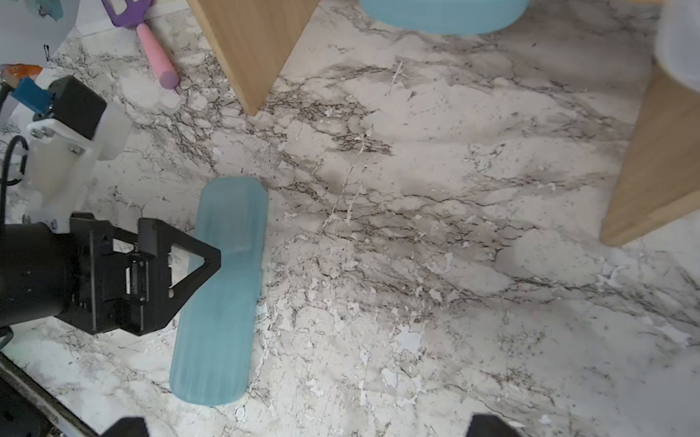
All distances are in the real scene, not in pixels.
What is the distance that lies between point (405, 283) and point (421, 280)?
0.049ft

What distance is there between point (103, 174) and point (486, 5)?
450 millimetres

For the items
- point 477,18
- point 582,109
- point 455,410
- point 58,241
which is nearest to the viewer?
point 477,18

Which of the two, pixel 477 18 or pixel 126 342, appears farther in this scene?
pixel 126 342

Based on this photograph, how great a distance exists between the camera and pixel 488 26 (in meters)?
0.16

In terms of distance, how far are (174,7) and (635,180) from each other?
1.899 feet

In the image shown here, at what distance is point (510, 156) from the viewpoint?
378 mm

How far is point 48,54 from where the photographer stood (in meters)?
0.54

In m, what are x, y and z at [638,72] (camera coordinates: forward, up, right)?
(0.403, 0.134, 0.282)

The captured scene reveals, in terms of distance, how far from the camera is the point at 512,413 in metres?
0.29

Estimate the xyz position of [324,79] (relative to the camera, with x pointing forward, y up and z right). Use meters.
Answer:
(0.430, 0.156, -0.034)

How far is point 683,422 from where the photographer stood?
29.0 centimetres

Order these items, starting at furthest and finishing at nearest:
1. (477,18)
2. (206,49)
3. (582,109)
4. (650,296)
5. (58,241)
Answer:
(206,49) → (582,109) → (650,296) → (58,241) → (477,18)

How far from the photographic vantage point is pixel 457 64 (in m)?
0.42

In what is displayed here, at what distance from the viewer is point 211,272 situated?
22.7cm

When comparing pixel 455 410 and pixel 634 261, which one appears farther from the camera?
pixel 634 261

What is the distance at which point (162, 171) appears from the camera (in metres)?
0.40

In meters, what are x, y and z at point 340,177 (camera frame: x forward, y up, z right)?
(0.382, 0.040, -0.013)

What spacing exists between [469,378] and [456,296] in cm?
6.6

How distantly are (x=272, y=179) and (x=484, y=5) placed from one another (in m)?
0.28

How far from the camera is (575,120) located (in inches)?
15.28

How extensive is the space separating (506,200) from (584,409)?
175 mm

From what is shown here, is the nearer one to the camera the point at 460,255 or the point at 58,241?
the point at 58,241
